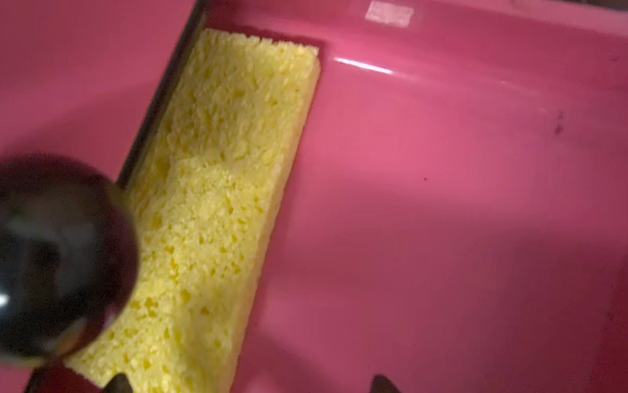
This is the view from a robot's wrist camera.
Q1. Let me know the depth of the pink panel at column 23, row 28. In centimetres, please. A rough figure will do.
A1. The depth is 4cm.

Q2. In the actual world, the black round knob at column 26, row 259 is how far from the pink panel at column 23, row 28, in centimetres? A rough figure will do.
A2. It comes to 3cm.

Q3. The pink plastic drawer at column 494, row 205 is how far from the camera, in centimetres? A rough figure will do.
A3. Depth: 12cm.

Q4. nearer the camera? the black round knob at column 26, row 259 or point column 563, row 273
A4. The closer one is the black round knob at column 26, row 259.

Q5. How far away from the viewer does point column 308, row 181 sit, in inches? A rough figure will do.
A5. I'd say 5in.

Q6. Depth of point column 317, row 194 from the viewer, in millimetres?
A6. Looks like 127mm.

